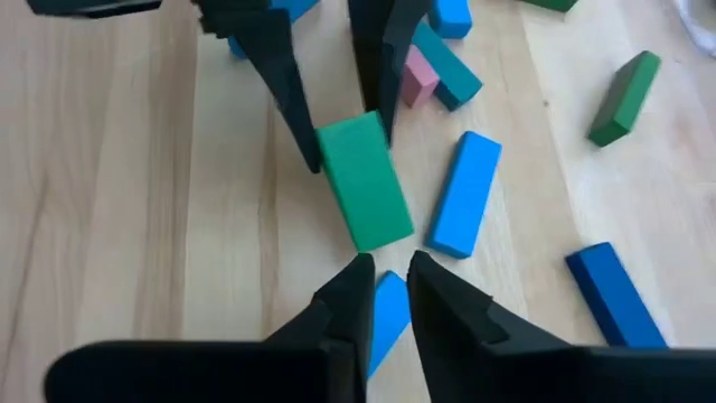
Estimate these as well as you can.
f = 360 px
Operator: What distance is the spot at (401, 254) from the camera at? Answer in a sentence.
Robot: The estimated depth of the spot at (401, 254) from the camera is 0.207 metres.
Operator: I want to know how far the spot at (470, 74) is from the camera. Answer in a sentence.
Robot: The image puts the spot at (470, 74) at a depth of 0.236 metres.
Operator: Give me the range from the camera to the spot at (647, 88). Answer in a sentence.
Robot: The camera's distance to the spot at (647, 88) comes out to 0.246 metres.
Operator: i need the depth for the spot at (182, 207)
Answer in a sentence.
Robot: From where the picture was taken, the spot at (182, 207) is about 0.195 metres away.
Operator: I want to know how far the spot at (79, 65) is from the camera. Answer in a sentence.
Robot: Relative to the camera, the spot at (79, 65) sits at a depth of 0.210 metres.
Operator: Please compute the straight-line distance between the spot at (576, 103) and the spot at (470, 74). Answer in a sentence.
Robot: The vector from the spot at (576, 103) to the spot at (470, 74) has a length of 0.091 metres.
